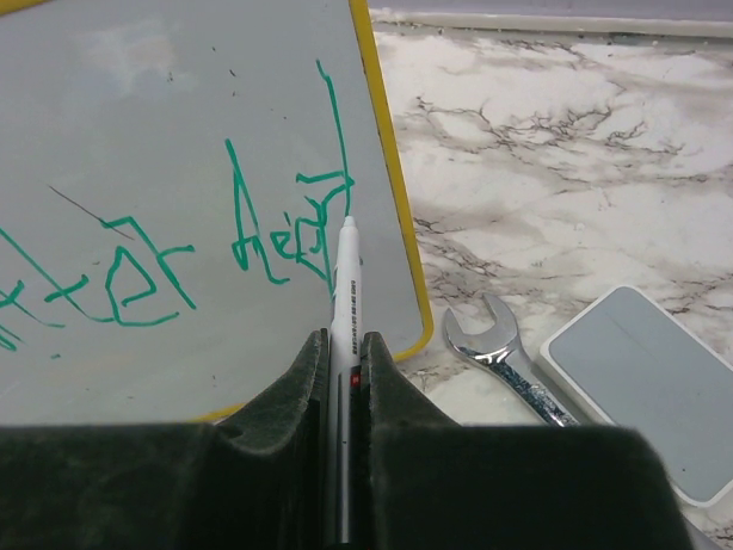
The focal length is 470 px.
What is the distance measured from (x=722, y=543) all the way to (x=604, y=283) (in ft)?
0.470

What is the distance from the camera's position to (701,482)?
0.697 ft

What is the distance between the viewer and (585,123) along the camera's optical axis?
0.347 m

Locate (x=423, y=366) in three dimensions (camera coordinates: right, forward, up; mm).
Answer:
(34, 281, -55)

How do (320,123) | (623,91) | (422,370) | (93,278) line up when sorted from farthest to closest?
1. (623,91)
2. (422,370)
3. (93,278)
4. (320,123)

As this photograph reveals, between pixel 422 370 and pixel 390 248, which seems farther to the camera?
pixel 422 370

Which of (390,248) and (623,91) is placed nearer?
(390,248)

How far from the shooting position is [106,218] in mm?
179

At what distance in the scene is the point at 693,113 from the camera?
33.5 cm

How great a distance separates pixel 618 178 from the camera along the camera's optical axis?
0.320 m

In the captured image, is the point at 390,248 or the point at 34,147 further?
the point at 390,248

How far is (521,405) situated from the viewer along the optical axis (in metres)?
0.262

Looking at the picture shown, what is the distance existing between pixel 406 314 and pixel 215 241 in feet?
0.333

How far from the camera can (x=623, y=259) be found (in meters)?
0.292

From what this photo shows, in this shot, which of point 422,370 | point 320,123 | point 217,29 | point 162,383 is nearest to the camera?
point 217,29

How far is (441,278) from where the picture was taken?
30.6 centimetres

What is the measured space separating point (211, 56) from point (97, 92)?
0.039 meters

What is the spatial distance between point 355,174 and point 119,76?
0.086 m

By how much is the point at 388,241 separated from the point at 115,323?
12.8cm

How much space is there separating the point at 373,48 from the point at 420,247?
0.575ft

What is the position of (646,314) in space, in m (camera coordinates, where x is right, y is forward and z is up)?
(0.154, 0.252, -0.022)

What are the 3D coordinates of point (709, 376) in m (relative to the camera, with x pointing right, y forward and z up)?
(0.175, 0.232, -0.052)

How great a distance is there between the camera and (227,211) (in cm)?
18.7
